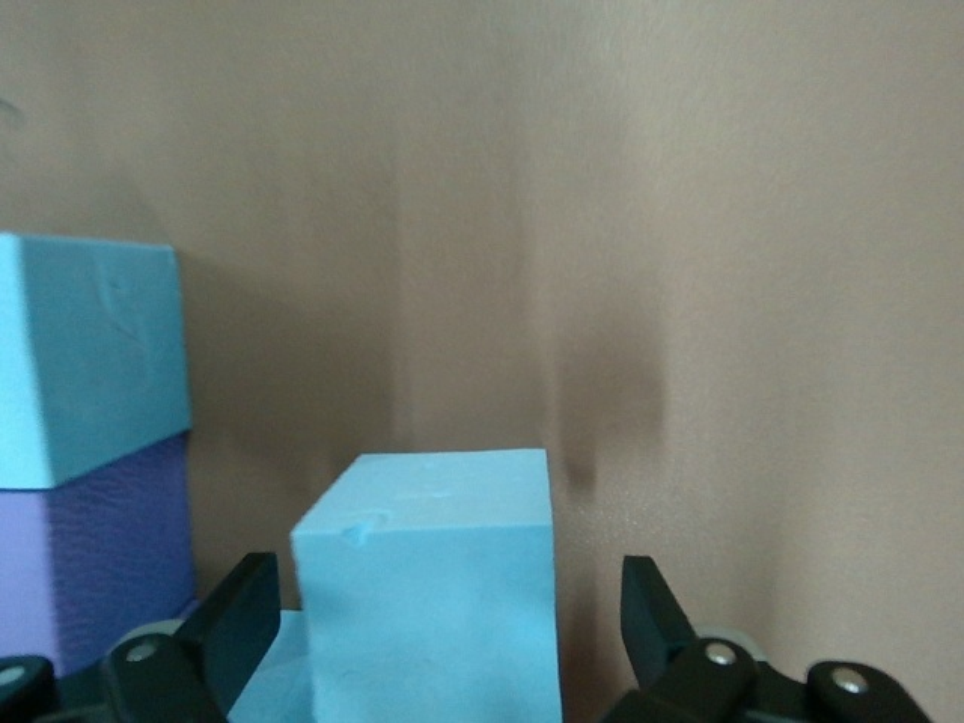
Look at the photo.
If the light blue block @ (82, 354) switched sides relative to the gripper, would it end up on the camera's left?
No
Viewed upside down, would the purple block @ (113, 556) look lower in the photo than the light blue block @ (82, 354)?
No
